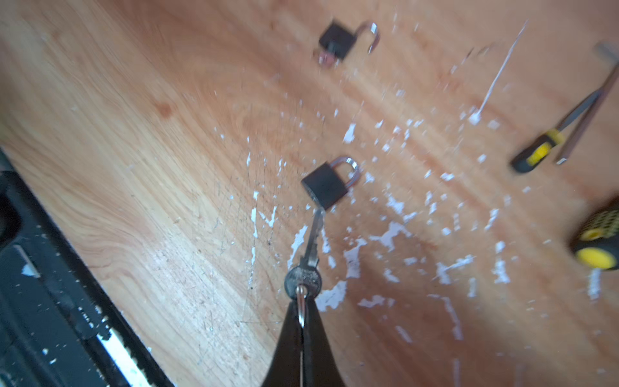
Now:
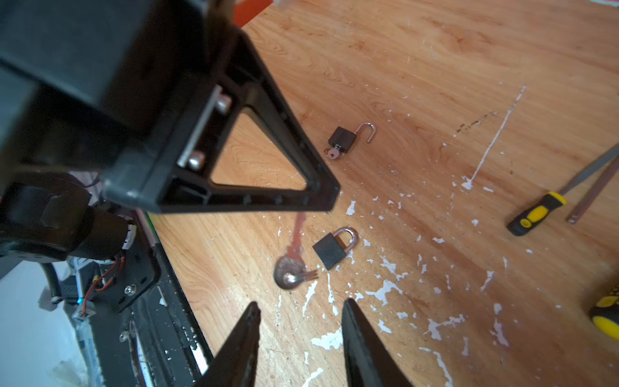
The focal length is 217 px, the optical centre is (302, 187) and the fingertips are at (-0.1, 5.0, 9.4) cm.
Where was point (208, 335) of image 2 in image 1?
[131, 314]
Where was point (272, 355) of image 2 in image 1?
[244, 329]
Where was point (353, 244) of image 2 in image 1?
[355, 179]
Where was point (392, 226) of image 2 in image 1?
[399, 158]
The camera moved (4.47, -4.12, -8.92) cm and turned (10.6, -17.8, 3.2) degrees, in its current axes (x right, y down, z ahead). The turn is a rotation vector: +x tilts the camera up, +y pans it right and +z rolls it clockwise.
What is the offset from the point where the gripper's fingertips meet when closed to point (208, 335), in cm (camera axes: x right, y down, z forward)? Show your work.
In image 1: (131, 314)
Lens distortion: small, but non-square pixels can throw off triangulation
Depth ≈ 25.8 cm
Right of the camera ≈ -11.2 cm
Down from the camera ≈ 16.5 cm
Offset = (right, down, depth) - fingertips = (-11.2, 16.5, 25.8) - (-0.1, 5.0, 9.4) = (-11.1, 11.5, 16.4) cm
Would the fingertips close on that exact spot? no
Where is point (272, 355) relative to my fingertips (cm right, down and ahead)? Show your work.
In image 1: (244, 329)
Lens distortion: small
With the camera's turn undone = (244, 329) rotated by (-10.6, 17.8, -3.2) degrees = (320, 391)
Disparity in x = 320 - 272 = 48 px
Pixels from centre = 320 - 302 = 18 px
Depth = (focal length · move right - pixels from centre · move ahead) / disparity = (217 · 4.47 - 18 · (-8.92)) / 48 = (969.99 - (-160.56)) / 48 = 1130.55 / 48 = 23.6 cm
Right of the camera ≈ -3.2 cm
Down from the camera ≈ 17.2 cm
Offset = (right, down, depth) - fingertips = (-3.2, 17.2, 23.6) - (-0.1, 5.0, 9.4) = (-3.1, 12.2, 14.2) cm
Would the fingertips close on that exact spot? no
